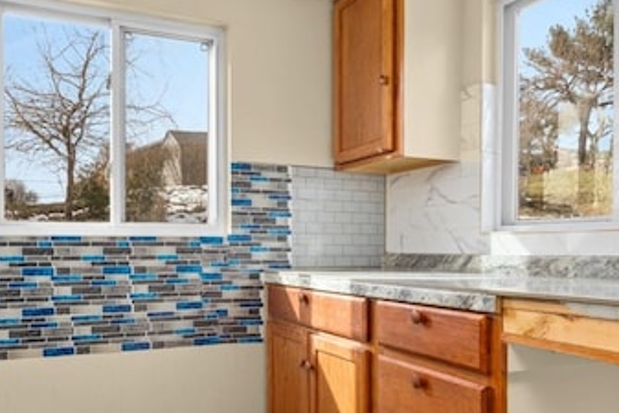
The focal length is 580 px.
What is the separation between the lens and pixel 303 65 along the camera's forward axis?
295cm

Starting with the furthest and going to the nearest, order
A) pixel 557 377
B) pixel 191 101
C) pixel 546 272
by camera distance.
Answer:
1. pixel 191 101
2. pixel 546 272
3. pixel 557 377

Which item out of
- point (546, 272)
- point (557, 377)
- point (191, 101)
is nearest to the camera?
point (557, 377)

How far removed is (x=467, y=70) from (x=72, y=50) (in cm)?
174

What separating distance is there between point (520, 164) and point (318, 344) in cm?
114

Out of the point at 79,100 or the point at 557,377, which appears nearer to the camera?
the point at 557,377

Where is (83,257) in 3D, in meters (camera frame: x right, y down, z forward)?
(-0.96, 0.22, 2.37)

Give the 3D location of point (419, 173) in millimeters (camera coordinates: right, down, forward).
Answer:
(521, -153, 2891)

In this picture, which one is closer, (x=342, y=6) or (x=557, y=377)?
(x=557, y=377)

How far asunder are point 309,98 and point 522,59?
97cm

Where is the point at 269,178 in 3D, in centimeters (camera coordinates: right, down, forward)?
(-20, -13, 282)

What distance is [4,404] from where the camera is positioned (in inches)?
85.1

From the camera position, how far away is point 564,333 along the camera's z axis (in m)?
1.35

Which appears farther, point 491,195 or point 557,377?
point 491,195

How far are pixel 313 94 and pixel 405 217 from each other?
2.53 ft

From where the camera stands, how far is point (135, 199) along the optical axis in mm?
2581

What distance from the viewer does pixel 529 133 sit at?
2516mm

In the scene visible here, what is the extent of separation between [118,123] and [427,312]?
162cm

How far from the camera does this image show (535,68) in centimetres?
251

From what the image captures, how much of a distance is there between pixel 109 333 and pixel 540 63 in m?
2.10

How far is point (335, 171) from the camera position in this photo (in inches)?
118

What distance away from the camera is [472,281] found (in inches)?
76.9

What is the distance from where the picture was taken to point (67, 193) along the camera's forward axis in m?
2.43
